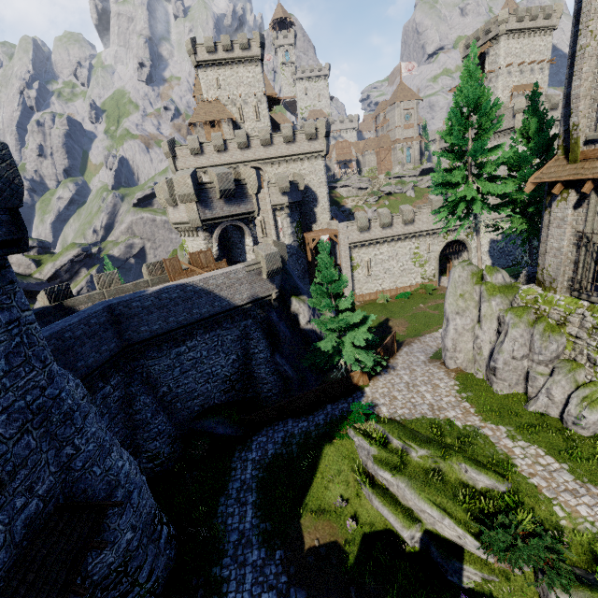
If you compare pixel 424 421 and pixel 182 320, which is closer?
pixel 424 421

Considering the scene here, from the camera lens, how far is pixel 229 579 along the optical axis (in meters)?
12.2

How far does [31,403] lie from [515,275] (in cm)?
3137

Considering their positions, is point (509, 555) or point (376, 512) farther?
point (376, 512)

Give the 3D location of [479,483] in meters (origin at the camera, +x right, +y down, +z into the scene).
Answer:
(7.41, 7.56, 12.25)

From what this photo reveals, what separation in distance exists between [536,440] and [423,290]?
29.4 meters

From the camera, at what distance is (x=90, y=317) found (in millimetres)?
14609

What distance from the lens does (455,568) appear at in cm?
1072

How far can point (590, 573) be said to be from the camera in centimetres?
941

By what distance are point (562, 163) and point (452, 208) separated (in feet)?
24.8

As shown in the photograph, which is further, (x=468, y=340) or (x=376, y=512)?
(x=468, y=340)

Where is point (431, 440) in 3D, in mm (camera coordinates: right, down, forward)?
(6308, 6754, 14266)

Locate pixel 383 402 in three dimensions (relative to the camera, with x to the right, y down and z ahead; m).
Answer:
(5.17, 6.32, 18.30)

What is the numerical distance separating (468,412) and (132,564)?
16.5 meters

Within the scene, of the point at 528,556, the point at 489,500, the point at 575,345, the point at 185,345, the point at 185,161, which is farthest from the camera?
the point at 185,161

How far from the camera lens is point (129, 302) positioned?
16.5m

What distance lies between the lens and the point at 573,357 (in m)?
14.7

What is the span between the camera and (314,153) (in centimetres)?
4056

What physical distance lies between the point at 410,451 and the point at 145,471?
49.7 ft

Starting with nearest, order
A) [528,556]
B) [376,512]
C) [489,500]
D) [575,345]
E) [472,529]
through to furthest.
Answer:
[528,556] → [472,529] → [489,500] → [376,512] → [575,345]

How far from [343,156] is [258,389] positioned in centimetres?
7322

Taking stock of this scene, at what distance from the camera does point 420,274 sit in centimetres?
4191

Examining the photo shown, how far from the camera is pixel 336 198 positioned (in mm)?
72250
